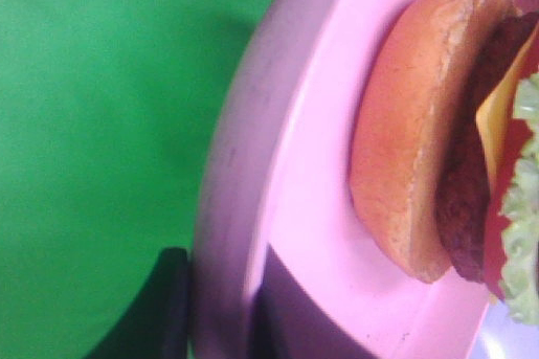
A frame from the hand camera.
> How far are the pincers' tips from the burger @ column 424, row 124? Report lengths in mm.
71 mm away.
